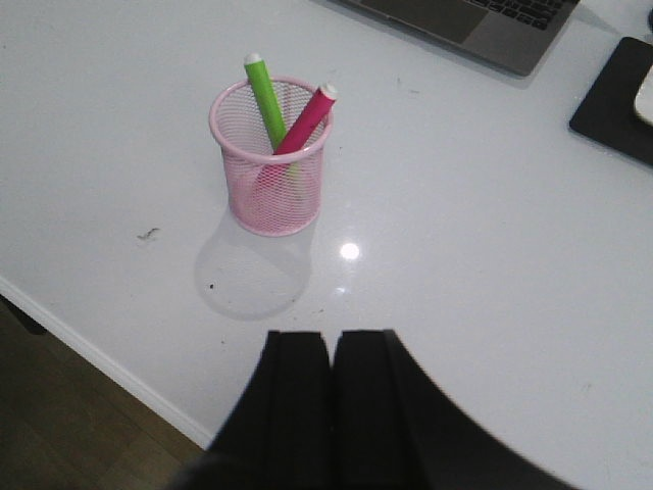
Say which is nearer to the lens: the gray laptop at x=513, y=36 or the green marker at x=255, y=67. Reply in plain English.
The nearer one is the green marker.

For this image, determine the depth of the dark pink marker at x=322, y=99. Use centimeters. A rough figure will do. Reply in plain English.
I'd say 35 centimetres.

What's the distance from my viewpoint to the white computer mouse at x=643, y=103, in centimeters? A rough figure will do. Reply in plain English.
It's roughly 51 centimetres from the lens.

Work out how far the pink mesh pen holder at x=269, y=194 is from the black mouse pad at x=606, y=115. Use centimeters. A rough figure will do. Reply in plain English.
Around 38 centimetres, point to point.

